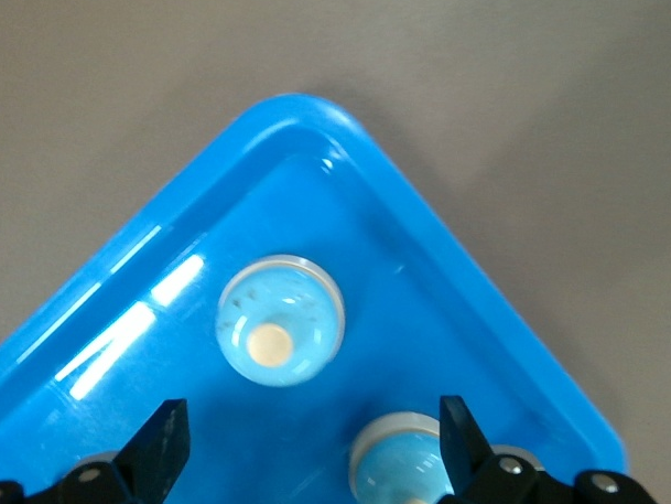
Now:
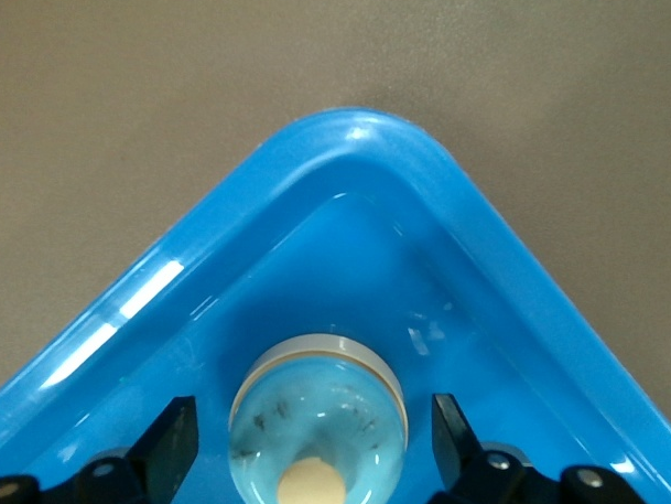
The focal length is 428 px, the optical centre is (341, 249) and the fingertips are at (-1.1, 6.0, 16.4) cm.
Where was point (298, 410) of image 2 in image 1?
[264, 296]
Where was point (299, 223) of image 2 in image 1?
[265, 176]
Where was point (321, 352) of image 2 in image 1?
[282, 264]
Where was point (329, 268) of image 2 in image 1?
[288, 208]
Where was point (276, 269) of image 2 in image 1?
[248, 210]
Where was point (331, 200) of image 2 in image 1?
[286, 159]
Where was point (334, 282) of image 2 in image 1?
[292, 218]
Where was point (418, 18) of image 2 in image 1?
[349, 30]
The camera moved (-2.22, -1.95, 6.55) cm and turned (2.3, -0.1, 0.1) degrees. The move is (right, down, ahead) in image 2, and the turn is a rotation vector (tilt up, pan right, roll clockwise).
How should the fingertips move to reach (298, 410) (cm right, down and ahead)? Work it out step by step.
Match in image 1: (264, 296)
Lens distortion: small
Corrected for the turn = (264, 296) rotated by (-2.3, 0.1, -0.1) degrees = (264, 314)
Parallax in y = 314 − 410 = -96 px
Pixels from centre = 314 − 249 = 65 px
Depth = (focal length × move down − pixels from centre × move ahead) ÷ parallax = (428 × (-1.95) − 65 × 6.55) ÷ (-96) = (-834.6 − 425.75) ÷ (-96) = -1260.35 ÷ (-96) = 13.1 cm
Right of the camera = (x − centre x) × depth ÷ focal length = (298 − 341) × 13.1 ÷ 428 = -1.3 cm
Down from the camera = (y − centre y) × depth ÷ focal length = (410 − 249) × 13.1 ÷ 428 = 4.9 cm
Offset = (right, down, depth) − fingertips = (-1.3, 4.9, 13.1) − (-1.1, 6.0, 16.4) = (-0.2, -1.1, -3.3) cm
Is that point where the fingertips would close? maybe
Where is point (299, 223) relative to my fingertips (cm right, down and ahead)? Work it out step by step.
Match in image 1: (265, 176)
Lens distortion: small
Corrected for the turn = (265, 176) rotated by (-2.3, 0.1, -0.1) degrees = (266, 194)
Parallax in x = 266 − 299 = -33 px
Pixels from centre = 266 − 341 = -75 px
Depth = (focal length × move right − pixels from centre × move ahead) ÷ parallax = (428 × (-2.22) − (-75) × 6.55) ÷ (-33) = (-950.16 − (-491.25)) ÷ (-33) = -458.91 ÷ (-33) = 13.9 cm
Right of the camera = (x − centre x) × depth ÷ focal length = (299 − 341) × 13.9 ÷ 428 = -1.4 cm
Down from the camera = (y − centre y) × depth ÷ focal length = (223 − 249) × 13.9 ÷ 428 = -0.8 cm
Offset = (right, down, depth) − fingertips = (-1.4, -0.8, 13.9) − (-1.1, 6.0, 16.4) = (-0.3, -6.8, -2.5) cm
Is that point where the fingertips would close? no
